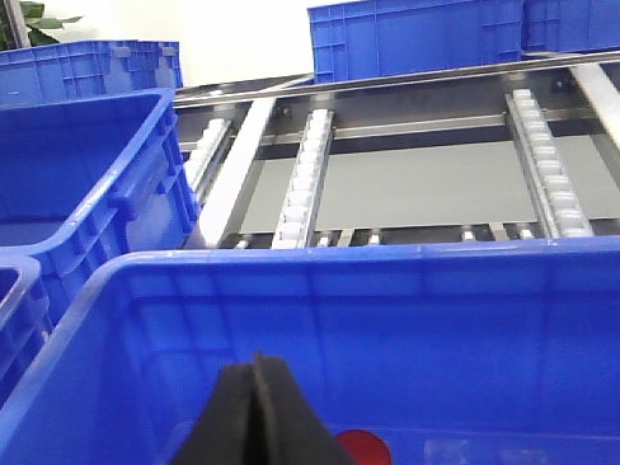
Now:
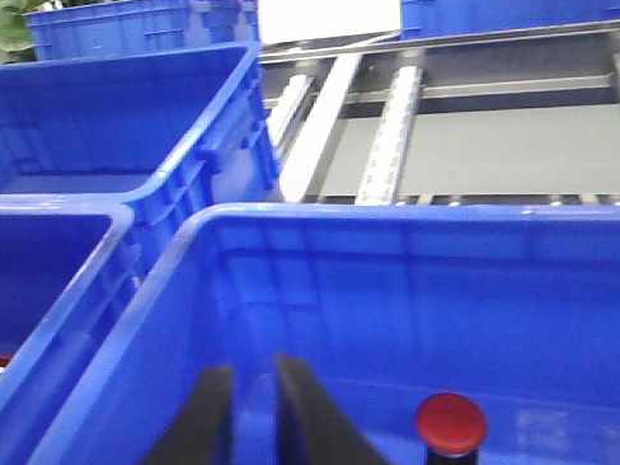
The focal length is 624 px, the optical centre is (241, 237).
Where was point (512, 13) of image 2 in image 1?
[415, 57]
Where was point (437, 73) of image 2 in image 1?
[347, 115]
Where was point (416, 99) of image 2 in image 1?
[327, 140]
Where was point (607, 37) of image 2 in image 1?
[500, 79]
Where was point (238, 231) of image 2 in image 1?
[147, 280]
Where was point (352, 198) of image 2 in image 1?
[270, 236]
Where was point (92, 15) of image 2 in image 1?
[8, 61]
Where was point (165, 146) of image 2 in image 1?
[82, 192]
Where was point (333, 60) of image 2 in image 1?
[249, 104]
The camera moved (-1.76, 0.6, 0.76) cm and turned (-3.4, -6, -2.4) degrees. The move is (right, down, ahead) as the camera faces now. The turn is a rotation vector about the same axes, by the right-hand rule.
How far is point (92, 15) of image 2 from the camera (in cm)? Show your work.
Match in image 1: (8, 61)
Lens distortion: small
With the camera's turn undone = (8, 61) rotated by (3.4, 6, 2.4) degrees = (84, 19)
Shift in x = 84 - 92 = -8 px, too small to triangulate
Depth by eye: about 149.5 cm
